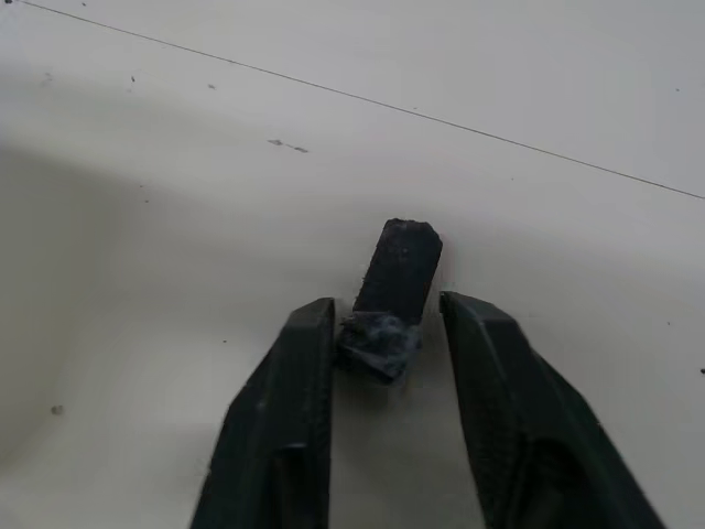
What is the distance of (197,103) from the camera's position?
135mm

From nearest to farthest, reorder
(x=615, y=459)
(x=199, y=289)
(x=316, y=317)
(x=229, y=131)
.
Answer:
1. (x=615, y=459)
2. (x=316, y=317)
3. (x=199, y=289)
4. (x=229, y=131)

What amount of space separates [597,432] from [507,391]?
0.046ft

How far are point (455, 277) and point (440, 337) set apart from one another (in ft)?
0.06

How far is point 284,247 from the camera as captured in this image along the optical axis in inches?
4.53

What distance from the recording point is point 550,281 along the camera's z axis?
116 mm

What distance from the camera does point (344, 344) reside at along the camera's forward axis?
0.09 m

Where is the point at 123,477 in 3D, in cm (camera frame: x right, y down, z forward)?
(-4.6, 4.4, 8.9)

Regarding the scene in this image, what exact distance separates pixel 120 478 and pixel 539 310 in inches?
4.13

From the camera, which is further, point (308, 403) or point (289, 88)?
point (289, 88)

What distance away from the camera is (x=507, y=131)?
0.451 feet

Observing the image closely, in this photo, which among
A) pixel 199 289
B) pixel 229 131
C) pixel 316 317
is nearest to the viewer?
pixel 316 317

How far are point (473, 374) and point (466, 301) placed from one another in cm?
1.9

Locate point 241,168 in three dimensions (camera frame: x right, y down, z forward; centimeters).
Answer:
(-3.0, -2.8, 12.5)

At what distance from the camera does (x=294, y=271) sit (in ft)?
0.37

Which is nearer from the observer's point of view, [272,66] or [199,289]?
[199,289]

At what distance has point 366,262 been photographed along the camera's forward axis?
4.54 inches

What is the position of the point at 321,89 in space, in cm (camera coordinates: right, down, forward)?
(-0.8, -5.7, 14.0)

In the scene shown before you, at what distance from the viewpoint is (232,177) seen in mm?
123

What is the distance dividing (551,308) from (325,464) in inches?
2.92

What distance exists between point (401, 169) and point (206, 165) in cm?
5.7

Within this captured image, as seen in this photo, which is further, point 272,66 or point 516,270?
point 272,66

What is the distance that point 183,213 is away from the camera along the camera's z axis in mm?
117
